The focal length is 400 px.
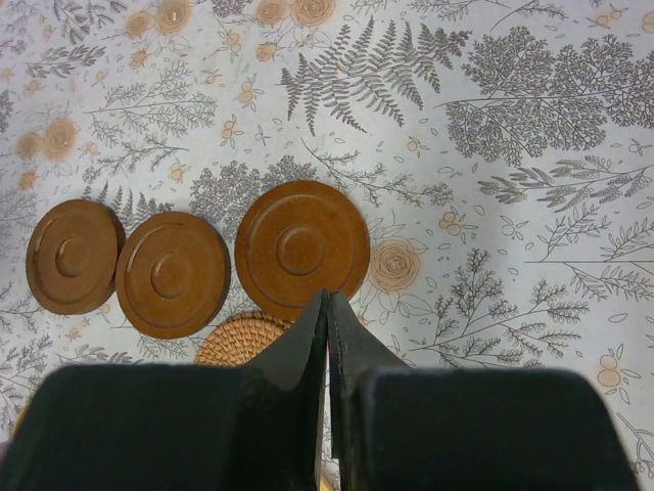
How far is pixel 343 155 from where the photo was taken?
32.2cm

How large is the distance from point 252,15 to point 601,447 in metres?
0.41

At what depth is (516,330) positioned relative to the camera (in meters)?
0.27

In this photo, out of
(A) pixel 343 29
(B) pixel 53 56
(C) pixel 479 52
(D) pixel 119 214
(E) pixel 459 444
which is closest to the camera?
(E) pixel 459 444

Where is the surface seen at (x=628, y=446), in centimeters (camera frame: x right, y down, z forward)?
(18.6, 12.3, 24.7)

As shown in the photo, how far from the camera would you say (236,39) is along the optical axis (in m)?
0.36

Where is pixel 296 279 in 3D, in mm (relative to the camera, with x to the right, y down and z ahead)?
(-26, 23, 311)

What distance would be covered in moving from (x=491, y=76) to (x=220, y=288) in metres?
0.27

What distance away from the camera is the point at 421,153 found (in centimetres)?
30.5

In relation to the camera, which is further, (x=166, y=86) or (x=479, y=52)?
(x=166, y=86)

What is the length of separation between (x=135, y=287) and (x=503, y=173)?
31.5cm

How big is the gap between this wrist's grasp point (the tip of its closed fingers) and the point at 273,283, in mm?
172

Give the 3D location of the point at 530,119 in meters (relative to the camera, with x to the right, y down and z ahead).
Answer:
(0.145, -0.095, 0.287)

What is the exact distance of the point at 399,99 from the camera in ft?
1.03

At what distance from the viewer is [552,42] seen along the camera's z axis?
0.950 feet

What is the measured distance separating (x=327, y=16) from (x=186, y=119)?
0.509 ft

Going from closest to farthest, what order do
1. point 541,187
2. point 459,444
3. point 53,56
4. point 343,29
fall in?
point 459,444 < point 541,187 < point 343,29 < point 53,56

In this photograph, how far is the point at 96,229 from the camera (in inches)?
14.48

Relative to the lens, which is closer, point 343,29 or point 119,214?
point 343,29

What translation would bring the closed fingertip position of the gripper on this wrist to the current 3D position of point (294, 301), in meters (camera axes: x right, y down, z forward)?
(-0.027, 0.021, 0.158)

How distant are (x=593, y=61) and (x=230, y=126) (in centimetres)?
28.6

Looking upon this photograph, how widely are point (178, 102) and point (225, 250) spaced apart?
6.04 inches

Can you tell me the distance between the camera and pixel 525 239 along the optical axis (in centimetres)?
27.8

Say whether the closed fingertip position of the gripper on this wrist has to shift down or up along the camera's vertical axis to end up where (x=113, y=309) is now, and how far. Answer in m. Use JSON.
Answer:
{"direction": "down", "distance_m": 0.036}

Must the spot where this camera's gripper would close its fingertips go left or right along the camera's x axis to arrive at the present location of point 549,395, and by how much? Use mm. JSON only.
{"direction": "right", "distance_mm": 19}

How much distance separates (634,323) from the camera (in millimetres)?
255

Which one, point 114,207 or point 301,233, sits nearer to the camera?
point 301,233
